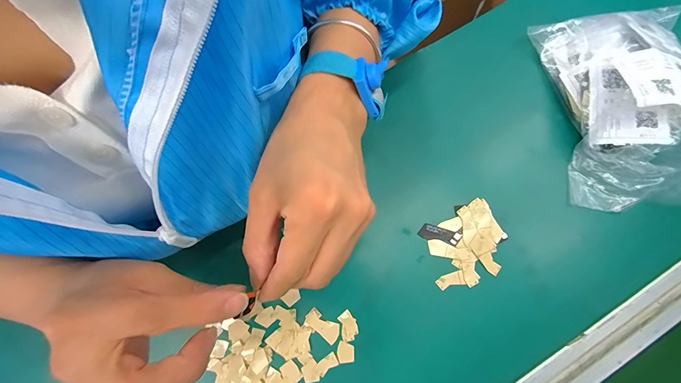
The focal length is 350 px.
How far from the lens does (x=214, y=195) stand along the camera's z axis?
0.23 meters

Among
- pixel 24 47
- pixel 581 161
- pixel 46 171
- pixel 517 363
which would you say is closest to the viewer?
pixel 24 47

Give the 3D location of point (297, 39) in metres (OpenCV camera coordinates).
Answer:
(-0.025, -0.090, 0.203)

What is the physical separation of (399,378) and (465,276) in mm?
103

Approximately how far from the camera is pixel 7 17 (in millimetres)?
145

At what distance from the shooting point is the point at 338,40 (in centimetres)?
24.7

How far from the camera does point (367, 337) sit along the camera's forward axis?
29.6cm

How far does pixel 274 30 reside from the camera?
0.601ft

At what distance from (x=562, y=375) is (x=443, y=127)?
24.2 cm

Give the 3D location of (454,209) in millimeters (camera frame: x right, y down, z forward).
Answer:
(106, 16, 318)

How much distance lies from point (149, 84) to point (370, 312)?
241mm

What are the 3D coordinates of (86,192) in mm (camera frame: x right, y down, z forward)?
(-145, 0, 202)

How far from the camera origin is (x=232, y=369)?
0.29 m

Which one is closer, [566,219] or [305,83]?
[305,83]

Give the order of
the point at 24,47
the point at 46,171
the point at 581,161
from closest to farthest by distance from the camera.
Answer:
1. the point at 24,47
2. the point at 46,171
3. the point at 581,161

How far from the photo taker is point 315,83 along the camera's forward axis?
216mm

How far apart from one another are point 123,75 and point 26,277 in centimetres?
17.3

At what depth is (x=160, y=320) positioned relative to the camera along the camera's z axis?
0.539 ft

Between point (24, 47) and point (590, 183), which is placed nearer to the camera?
point (24, 47)

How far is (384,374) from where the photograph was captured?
0.29 m

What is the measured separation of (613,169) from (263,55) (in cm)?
31.7

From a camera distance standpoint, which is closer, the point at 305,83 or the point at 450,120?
the point at 305,83
